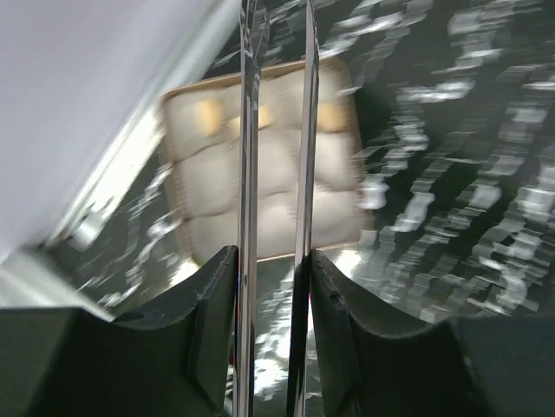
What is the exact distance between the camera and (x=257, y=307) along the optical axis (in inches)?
15.49

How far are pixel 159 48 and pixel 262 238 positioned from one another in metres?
0.244

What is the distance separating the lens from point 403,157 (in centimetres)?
38.1

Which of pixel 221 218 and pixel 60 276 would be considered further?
pixel 60 276

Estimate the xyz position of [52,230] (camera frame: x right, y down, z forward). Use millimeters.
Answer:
(-286, 24, 422)

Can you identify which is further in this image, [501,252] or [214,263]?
[501,252]

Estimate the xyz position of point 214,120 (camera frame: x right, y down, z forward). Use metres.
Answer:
(-0.067, -0.096, 0.354)

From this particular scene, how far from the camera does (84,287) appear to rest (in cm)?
40.0

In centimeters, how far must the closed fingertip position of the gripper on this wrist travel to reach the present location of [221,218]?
21.9

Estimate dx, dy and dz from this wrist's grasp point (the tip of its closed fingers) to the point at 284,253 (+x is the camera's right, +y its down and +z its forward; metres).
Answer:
(0.007, 0.024, 0.208)

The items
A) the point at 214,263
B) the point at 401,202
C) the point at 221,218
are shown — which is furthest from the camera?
the point at 401,202

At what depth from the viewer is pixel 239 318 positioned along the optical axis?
13.2cm

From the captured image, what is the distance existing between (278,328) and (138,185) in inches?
9.20

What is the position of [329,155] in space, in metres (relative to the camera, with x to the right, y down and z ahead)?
(0.054, -0.059, 0.356)

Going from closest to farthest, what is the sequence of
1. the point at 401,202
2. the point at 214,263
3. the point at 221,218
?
the point at 214,263
the point at 221,218
the point at 401,202

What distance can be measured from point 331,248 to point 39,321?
337 mm

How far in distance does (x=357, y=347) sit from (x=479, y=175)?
0.385 m

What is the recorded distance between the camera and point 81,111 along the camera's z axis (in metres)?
0.350

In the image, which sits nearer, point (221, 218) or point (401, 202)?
point (221, 218)

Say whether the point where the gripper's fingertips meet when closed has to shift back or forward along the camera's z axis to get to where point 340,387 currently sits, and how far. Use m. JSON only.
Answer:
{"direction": "back", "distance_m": 0.070}

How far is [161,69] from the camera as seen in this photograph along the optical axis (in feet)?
1.277

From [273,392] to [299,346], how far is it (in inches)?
12.38

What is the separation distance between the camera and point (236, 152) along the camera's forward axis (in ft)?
1.165

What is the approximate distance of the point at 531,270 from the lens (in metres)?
0.381

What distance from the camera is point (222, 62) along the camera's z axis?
38.4 cm

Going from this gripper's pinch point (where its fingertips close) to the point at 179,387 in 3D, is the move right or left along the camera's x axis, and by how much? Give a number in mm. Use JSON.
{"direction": "left", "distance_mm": 17}

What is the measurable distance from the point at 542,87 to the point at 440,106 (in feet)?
0.376
